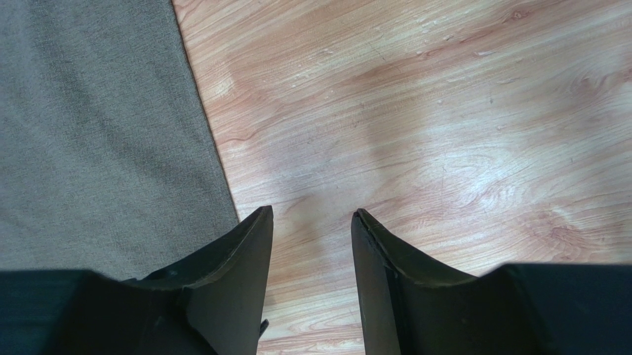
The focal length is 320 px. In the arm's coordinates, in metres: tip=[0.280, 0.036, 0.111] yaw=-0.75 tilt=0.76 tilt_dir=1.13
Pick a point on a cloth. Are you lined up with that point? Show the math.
Cloth: pixel (117, 202)
Spot straight below the gripper: (348, 177)
Gap right in the image ≈ -0.231 m
Gap up in the image ≈ -0.035 m
Image right, in the arm's axes = (cos(yaw), sin(yaw)) = (cos(-0.75), sin(-0.75)) = (0.732, -0.682)
Image up, in the arm's axes = (-sin(yaw), cos(yaw)) = (0.682, 0.732)
Move = gap right × image right + gap up × image up = -0.231 × (0.732, -0.682) + (-0.035) × (0.682, 0.732) = (-0.193, 0.132) m
Target = tip + move = (0.280, 0.036) + (-0.193, 0.132) = (0.087, 0.168) m
Distance to move = √((-0.193)² + 0.132²) = 0.234 m
Lined up (within 0.02 m)? 0.234 ≥ 0.02, so no
